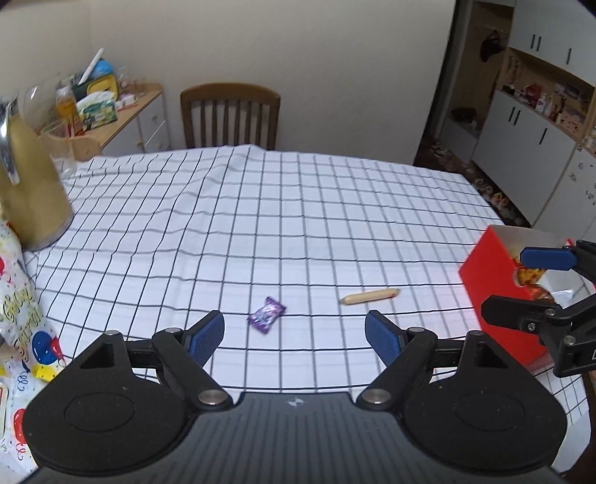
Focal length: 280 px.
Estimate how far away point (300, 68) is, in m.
0.976
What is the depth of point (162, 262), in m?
0.359
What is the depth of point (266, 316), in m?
0.313
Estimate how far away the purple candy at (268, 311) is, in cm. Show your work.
True size ≈ 4.4 cm
Opposite edges: (254, 329), (278, 301)
Size in the image = √((278 − 254)² + (329 − 301)²) = 37 px
Depth = focal length × true size / size in the image = 280 × 4.4 / 37 = 33.3 cm
